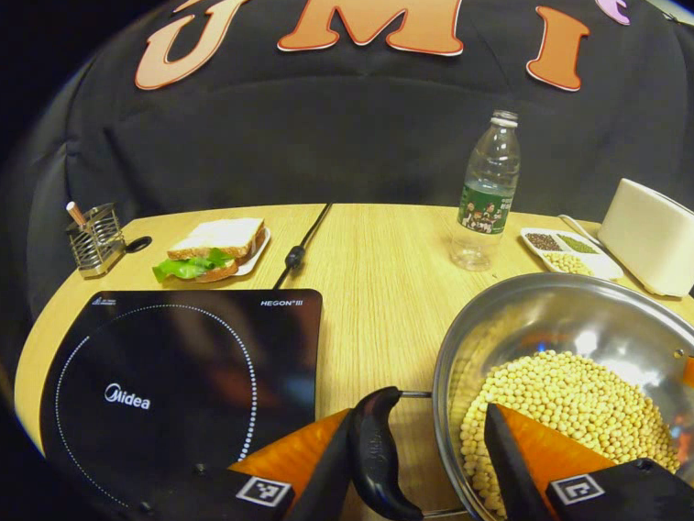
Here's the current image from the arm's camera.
- nearest pick (the pot located at (592, 365), the plate located at (254, 259)): pot
- shallower of the tabletop located at (381, 265) and the induction cooktop located at (181, 383): induction cooktop
- the spot at (611, 226) distance to camera (centimeters): 39.1
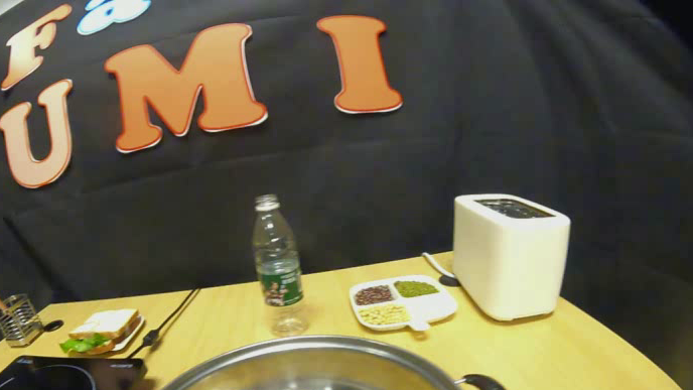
- nearest pick (the bean-filled pot located at (383, 371), the spot at (449, 56)): bean-filled pot located at (383, 371)
- shallower of the spot at (402, 263) and the spot at (462, 176): spot at (402, 263)
- the spot at (103, 82) distance to camera (centimeters): 54.0
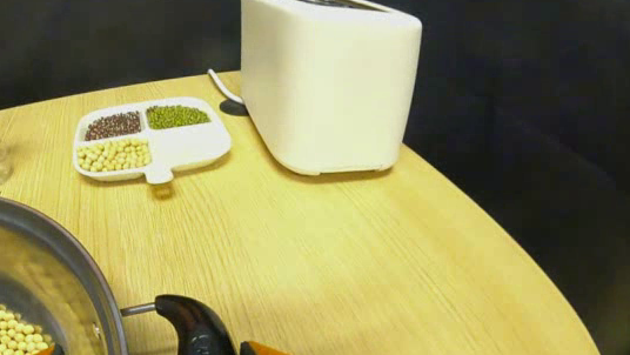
- nearest pick (the white toaster located at (329, 78), the spot at (238, 79)): white toaster located at (329, 78)
- shallower of the spot at (400, 280) and the spot at (7, 168): spot at (400, 280)
- the spot at (336, 282) distance to camera (centimeters): 22.4
